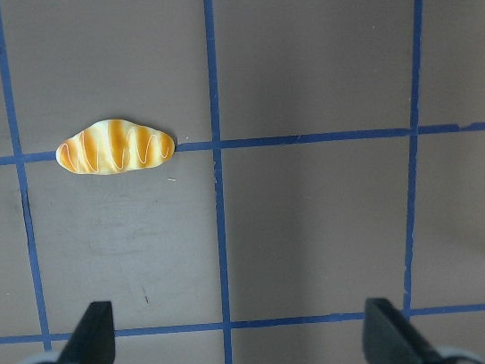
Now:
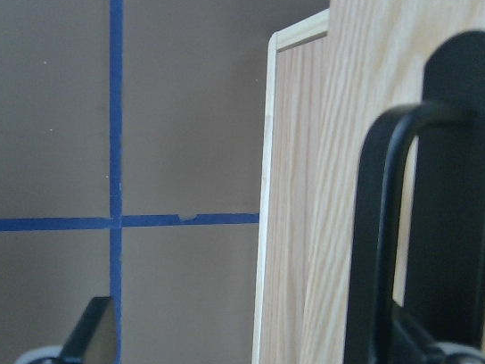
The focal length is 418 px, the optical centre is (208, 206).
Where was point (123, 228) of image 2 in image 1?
[419, 135]
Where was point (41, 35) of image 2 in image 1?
[371, 8]
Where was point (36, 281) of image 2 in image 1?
[362, 173]
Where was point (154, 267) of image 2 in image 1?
[439, 163]
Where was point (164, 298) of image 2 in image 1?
[445, 186]
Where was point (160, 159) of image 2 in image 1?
[445, 84]
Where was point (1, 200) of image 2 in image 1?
[343, 119]
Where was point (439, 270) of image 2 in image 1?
out of view
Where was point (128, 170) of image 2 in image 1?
[424, 94]
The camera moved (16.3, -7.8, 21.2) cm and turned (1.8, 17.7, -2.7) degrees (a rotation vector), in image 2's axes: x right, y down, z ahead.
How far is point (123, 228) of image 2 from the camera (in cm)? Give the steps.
Match in image 1: (419, 135)
Lens distortion: small
With the camera's turn undone = (419, 135) rotated by (-1.8, -17.7, 2.7) degrees = (277, 161)
Disparity in x = 277 - 123 = 154 px
Pixels from centre = 277 - 208 = 69 px
Depth = (focal length × move right - pixels from centre × move ahead) / disparity = (418 × 16.3 - 69 × 21.2) / 154 = (6813.4 - 1462.8) / 154 = 5350.6 / 154 = 34.7 cm
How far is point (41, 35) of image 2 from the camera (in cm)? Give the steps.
Match in image 1: (371, 8)
Lens distortion: small
With the camera's turn undone = (371, 8) rotated by (-1.8, -17.7, 2.7) degrees = (241, 41)
Disparity in x = 241 - 41 = 200 px
Pixels from centre = 241 - 208 = 33 px
Depth = (focal length × move right - pixels from centre × move ahead) / disparity = (418 × 16.3 - 33 × 21.2) / 200 = (6813.4 - 699.6) / 200 = 6113.8 / 200 = 30.6 cm
